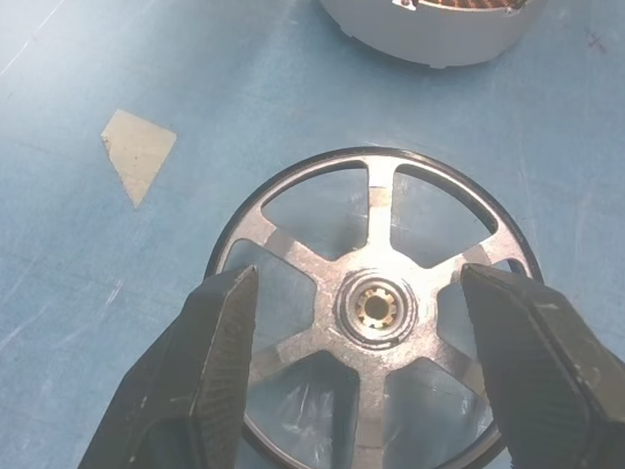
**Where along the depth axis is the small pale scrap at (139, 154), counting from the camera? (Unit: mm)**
Maybe 147 mm.

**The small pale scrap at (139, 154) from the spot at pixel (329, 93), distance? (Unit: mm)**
Close to 70 mm.

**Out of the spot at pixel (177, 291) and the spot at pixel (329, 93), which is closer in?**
Going with the spot at pixel (177, 291).

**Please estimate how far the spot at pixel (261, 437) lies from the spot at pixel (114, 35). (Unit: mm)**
~151 mm

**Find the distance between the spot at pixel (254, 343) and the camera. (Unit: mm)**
The depth is 125 mm.

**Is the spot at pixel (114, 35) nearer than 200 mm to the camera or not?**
Yes

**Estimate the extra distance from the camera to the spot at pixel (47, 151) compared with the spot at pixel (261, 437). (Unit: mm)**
Something like 46 mm.

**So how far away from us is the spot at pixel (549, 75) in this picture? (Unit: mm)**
It's about 183 mm away.

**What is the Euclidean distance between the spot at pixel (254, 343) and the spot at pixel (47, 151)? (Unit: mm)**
Just about 92 mm.

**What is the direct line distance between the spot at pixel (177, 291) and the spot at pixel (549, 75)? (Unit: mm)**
roughly 167 mm

